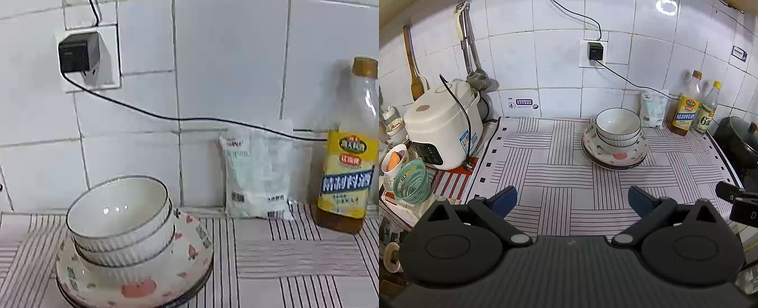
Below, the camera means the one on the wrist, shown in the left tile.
[request] Out of point (324, 260) and point (9, 155), which one is the farther away?
[reply] Point (9, 155)
[request] Tell me how far into the scene point (256, 93) sits, measured from the camera. (in centimetres) Roughly is fine.
[reply] About 60 centimeters
[request] Estimate the distance from the camera to point (323, 81). (in centimetres) Roughly is fine.
[reply] About 59 centimeters
[request] I need the actual distance from point (150, 30) to point (9, 155), not the on-screen one. (in centimetres) Roughly is fine.
[reply] About 30 centimeters
[request] In the actual world, point (149, 82) is how far from point (324, 260), in centimetres? Roughly is fine.
[reply] About 35 centimeters
